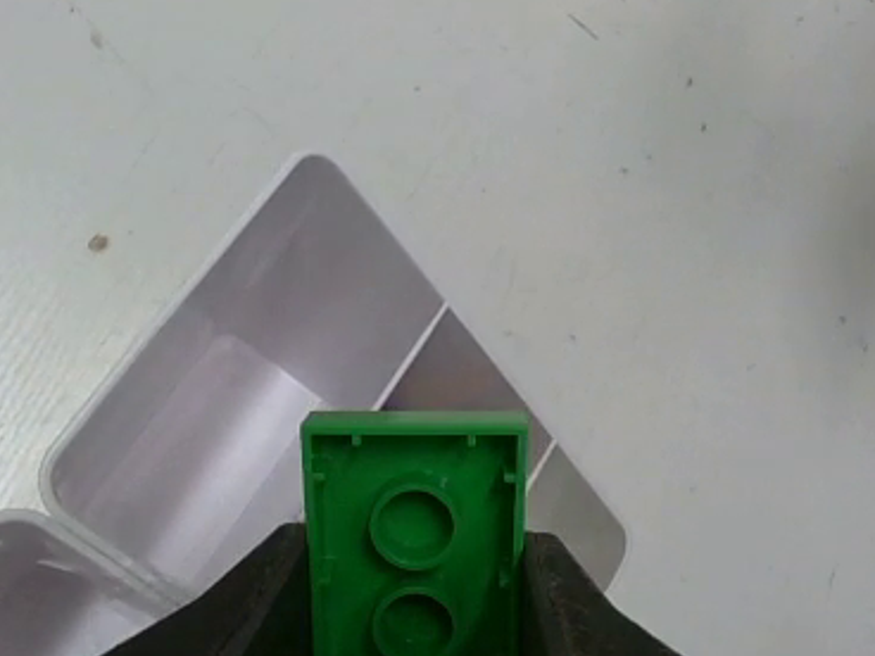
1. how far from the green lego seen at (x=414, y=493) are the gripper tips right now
1.8 centimetres.
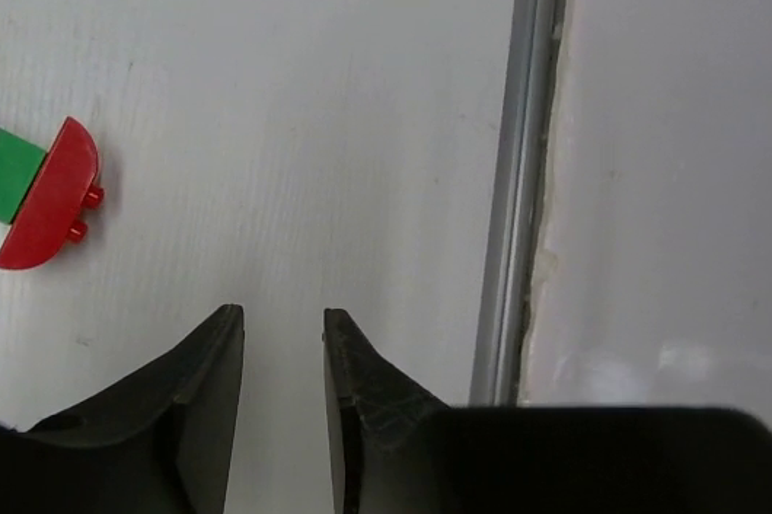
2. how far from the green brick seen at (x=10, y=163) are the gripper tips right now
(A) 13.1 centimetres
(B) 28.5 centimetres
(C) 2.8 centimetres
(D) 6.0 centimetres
A
